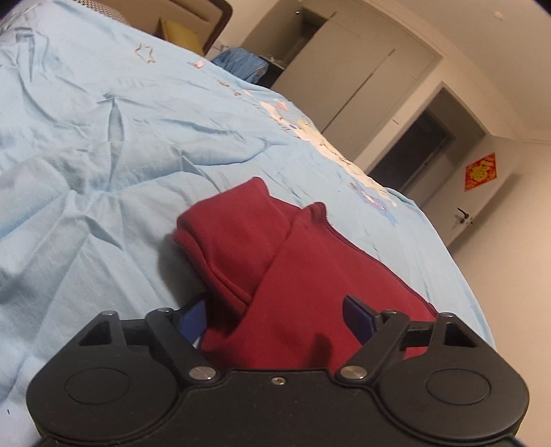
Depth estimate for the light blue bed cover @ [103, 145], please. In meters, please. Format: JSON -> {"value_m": 0.15}
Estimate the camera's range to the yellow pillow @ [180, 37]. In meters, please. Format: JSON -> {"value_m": 1.19}
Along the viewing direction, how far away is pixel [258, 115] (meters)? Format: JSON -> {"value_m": 0.79}
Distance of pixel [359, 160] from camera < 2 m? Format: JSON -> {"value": false}
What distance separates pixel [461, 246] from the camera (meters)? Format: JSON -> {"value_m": 2.21}
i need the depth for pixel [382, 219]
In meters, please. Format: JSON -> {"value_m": 0.72}
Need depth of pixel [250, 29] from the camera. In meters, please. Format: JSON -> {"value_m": 2.16}
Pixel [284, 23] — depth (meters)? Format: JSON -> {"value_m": 2.41}
